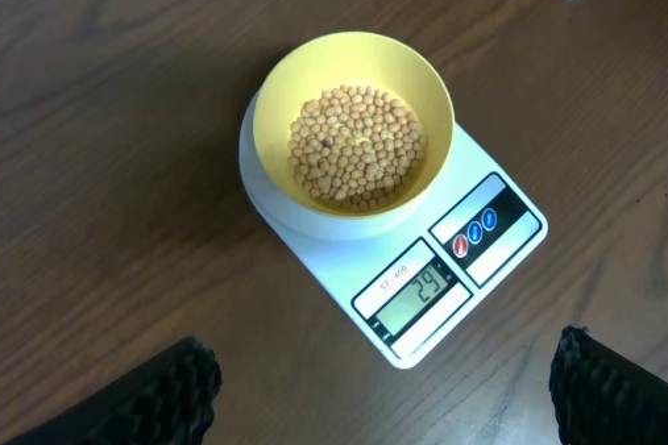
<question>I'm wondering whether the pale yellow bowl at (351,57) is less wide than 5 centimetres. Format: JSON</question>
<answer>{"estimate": false}</answer>
